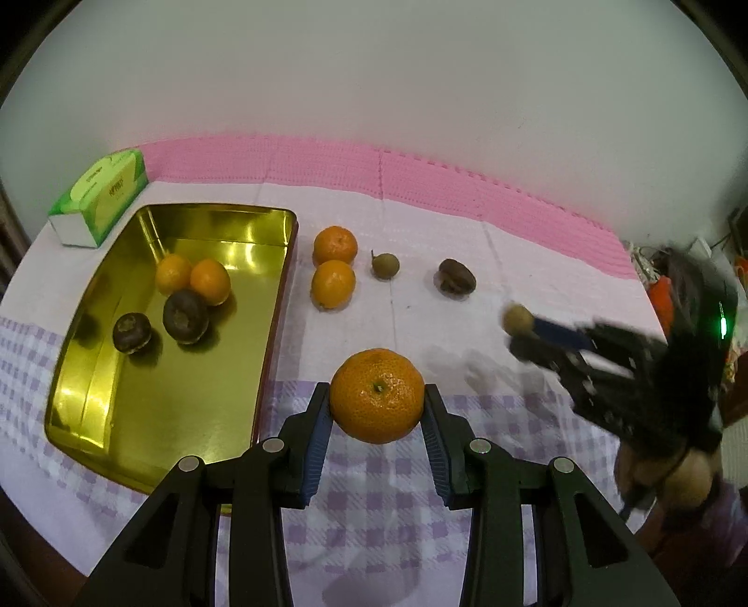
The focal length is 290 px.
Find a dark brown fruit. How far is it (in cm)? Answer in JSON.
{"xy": [457, 276], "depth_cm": 26.8}
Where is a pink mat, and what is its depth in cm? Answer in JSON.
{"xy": [420, 172], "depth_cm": 40.8}
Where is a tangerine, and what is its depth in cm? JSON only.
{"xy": [377, 395], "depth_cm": 9.7}
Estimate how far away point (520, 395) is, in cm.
23.8
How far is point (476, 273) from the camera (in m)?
0.311
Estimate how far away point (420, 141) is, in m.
0.412
